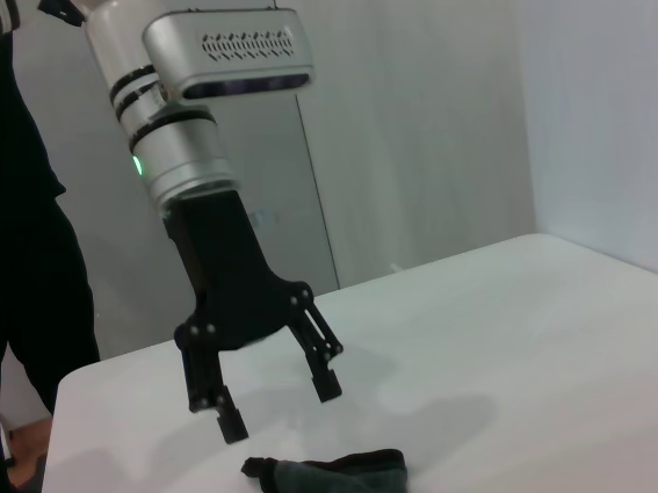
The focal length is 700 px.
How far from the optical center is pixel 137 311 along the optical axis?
2075 millimetres

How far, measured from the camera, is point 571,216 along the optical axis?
80.0 centimetres

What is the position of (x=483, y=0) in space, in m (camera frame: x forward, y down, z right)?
(1.055, -0.367, 0.230)

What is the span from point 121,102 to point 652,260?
1.732 feet

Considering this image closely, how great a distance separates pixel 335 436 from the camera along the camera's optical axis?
20.83 inches

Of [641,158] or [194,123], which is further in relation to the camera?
[641,158]

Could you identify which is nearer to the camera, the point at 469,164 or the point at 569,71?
the point at 569,71

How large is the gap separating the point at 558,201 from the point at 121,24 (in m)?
0.56

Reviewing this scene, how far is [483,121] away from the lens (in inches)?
44.99

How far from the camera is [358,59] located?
1.56 meters

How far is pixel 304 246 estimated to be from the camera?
217.4 cm

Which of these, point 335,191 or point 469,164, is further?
point 335,191

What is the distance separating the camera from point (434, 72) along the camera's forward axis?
4.096 feet

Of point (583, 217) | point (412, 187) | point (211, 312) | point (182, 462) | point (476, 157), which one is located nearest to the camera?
point (211, 312)

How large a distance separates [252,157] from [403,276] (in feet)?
4.39

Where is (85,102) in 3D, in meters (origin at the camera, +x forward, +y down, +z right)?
(1.897, -0.381, -0.645)

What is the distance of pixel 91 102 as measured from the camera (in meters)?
1.90

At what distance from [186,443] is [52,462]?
0.362ft

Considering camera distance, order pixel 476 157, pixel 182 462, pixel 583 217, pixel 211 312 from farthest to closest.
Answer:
pixel 476 157
pixel 583 217
pixel 182 462
pixel 211 312

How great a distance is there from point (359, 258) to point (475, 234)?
0.70 m

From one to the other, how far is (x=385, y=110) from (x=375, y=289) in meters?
0.78

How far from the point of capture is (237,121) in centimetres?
203.4

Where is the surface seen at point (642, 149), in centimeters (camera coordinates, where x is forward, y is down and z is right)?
(66.5, -9.2, 29.6)
